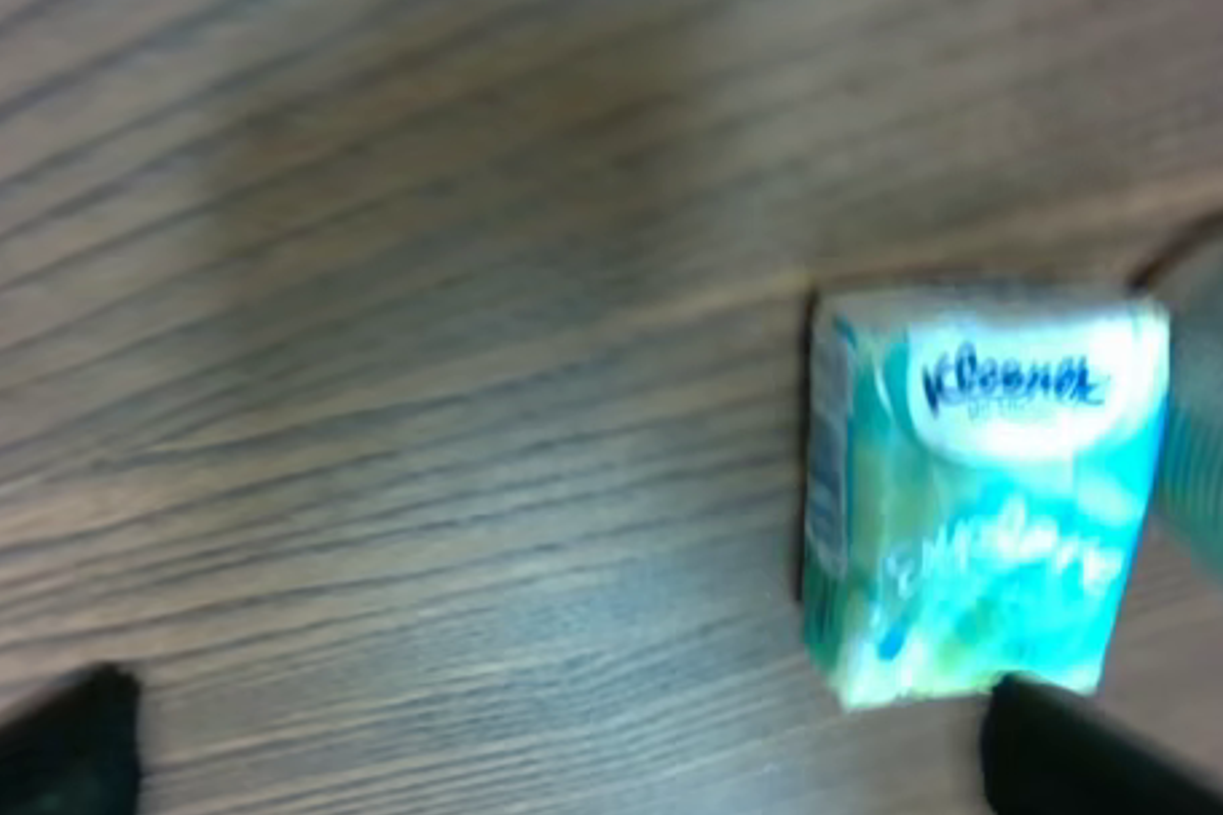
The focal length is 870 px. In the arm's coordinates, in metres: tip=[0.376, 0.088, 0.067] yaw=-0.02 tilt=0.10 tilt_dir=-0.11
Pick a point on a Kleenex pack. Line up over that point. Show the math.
Kleenex pack: at (985, 387)
Where the gripper would land: (545, 417)
Gap right in the picture ≈ 0.068 m
Gap up in the picture ≈ 0.014 m
Picture right, in the arm's axes = (cos(yaw), sin(yaw)) = (cos(-0.02), sin(-0.02)) = (1.000, -0.020)
Picture up, in the arm's axes = (-sin(yaw), cos(yaw)) = (0.020, 1.000)
Move = gap right × picture right + gap up × picture up = 0.068 × (1.000, -0.020) + 0.014 × (0.020, 1.000) = (0.068, 0.013) m
Target = tip + move = (0.376, 0.088) + (0.068, 0.013) = (0.444, 0.101) m
Length of the move = √(0.068² + 0.013²) = 0.069 m
Lined up already (within 0.02 m)? 0.069 ≥ 0.02, so no
